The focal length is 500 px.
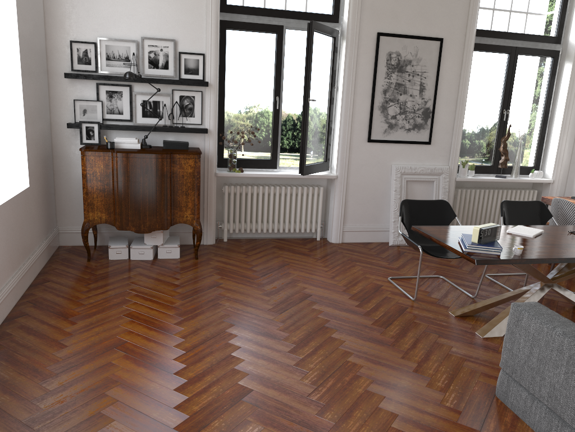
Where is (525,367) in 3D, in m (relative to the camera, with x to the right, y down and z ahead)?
(1.42, 0.83, 2.96)

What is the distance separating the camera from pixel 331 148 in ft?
21.6

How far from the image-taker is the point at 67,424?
2.73 metres

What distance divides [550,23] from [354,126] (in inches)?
126

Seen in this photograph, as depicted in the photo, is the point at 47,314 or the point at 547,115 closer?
the point at 47,314

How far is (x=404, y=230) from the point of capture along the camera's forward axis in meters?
6.64

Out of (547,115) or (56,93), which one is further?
(547,115)

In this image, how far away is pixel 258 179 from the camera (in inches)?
259

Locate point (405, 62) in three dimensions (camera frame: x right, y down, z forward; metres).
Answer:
(1.48, -2.05, 6.23)

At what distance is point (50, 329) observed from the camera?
3.79 metres

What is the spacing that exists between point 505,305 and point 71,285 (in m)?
4.12

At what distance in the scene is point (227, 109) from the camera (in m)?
6.17

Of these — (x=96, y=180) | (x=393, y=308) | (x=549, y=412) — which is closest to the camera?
(x=549, y=412)

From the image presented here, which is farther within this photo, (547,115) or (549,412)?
(547,115)

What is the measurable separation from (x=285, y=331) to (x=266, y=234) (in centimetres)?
289

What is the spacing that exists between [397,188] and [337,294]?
89.7 inches

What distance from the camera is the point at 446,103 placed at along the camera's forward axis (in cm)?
650

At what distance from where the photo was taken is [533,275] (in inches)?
166

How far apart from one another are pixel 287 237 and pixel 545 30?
4.56 meters

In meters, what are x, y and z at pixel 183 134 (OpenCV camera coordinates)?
(-1.22, -1.08, 5.86)

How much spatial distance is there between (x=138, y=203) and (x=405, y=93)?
355 centimetres

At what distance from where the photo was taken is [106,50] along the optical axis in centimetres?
543

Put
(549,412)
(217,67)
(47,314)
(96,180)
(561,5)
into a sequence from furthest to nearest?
(561,5) → (217,67) → (96,180) → (47,314) → (549,412)
